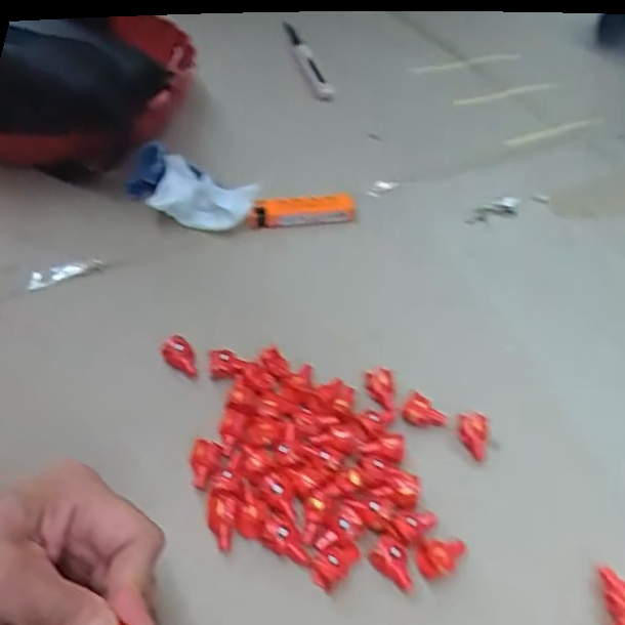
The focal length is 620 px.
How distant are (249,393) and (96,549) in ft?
0.413

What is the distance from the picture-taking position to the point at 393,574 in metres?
0.305

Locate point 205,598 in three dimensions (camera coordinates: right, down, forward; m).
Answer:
(-0.050, 0.134, 0.292)

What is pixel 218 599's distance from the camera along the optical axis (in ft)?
0.960

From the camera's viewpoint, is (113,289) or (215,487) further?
(113,289)

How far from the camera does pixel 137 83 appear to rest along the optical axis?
1.440 feet

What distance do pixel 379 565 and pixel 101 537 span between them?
13.4 cm

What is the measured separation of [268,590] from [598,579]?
0.164 meters

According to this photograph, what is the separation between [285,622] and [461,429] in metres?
0.141

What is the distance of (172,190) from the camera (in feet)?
1.464

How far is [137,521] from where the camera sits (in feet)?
0.854

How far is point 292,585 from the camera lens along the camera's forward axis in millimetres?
303

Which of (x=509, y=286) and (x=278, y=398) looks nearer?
(x=278, y=398)

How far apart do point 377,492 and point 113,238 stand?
0.842 ft

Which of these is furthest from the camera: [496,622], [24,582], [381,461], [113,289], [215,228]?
[215,228]

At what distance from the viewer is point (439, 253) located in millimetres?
515

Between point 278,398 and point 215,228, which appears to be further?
point 215,228

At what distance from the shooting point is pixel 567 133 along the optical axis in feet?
2.012

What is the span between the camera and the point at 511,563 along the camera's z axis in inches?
12.82

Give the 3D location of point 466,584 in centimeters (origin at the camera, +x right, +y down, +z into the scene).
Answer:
(7.7, 13.5, 30.9)

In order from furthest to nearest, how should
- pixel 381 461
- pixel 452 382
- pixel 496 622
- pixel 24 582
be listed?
pixel 452 382, pixel 381 461, pixel 496 622, pixel 24 582

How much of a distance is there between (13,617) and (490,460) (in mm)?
248

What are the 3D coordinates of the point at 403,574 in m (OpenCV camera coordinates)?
(0.044, 0.128, 0.305)
